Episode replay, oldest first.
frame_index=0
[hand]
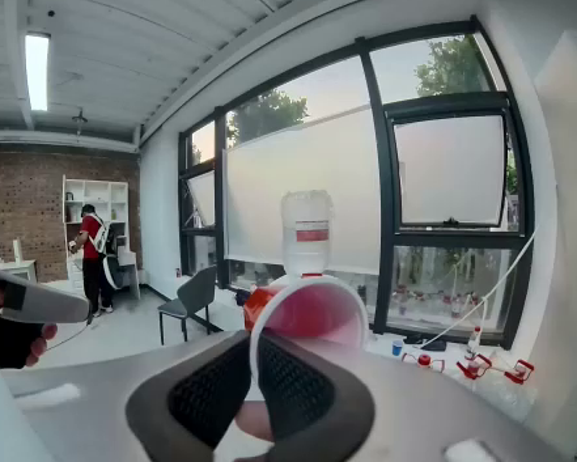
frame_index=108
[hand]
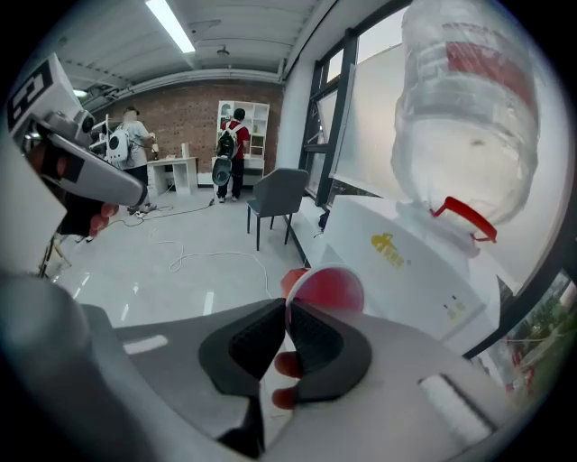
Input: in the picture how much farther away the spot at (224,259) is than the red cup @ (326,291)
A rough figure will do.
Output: 3ft
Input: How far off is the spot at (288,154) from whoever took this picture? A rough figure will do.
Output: 7ft
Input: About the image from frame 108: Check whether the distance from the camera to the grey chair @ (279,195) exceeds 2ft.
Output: yes
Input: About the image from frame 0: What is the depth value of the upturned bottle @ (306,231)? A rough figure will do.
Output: 3ft
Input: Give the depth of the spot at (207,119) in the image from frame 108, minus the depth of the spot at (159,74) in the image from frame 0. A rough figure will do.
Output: 2ft
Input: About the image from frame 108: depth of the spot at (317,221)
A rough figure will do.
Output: 4ft
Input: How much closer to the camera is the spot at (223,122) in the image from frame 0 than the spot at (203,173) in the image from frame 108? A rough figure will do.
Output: 2ft
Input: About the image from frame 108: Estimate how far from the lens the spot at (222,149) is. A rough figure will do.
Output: 7ft
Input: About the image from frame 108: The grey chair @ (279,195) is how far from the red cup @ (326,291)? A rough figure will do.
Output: 3ft
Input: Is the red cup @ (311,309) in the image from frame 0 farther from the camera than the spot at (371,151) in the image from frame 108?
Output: no
